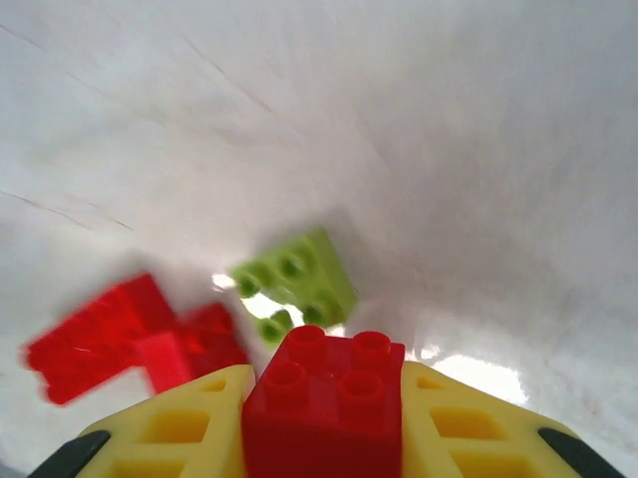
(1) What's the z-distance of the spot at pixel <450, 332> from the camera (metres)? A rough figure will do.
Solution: 0.13 m
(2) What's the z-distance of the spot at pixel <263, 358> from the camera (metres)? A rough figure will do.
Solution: 0.16 m
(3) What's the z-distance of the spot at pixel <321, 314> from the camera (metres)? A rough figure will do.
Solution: 0.13 m
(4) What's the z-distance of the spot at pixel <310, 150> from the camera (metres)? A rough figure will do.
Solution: 0.14 m
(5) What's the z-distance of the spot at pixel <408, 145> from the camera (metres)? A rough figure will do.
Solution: 0.13 m
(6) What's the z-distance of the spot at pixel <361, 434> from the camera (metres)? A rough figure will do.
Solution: 0.06 m
